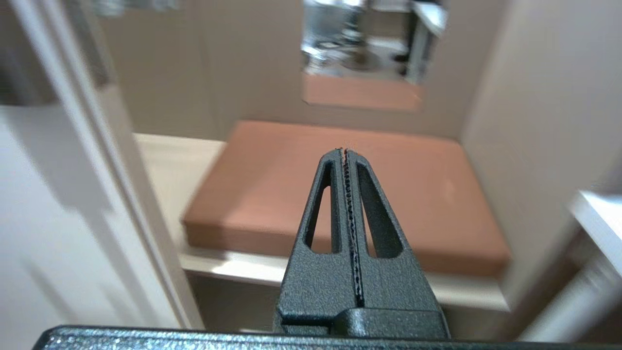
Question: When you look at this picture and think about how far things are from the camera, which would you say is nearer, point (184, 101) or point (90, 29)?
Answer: Point (90, 29)

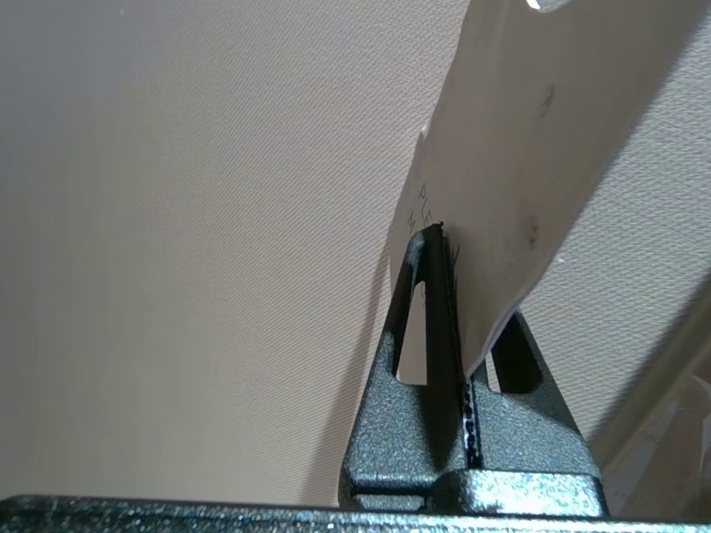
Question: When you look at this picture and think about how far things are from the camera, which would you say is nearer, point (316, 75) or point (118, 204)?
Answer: Point (316, 75)

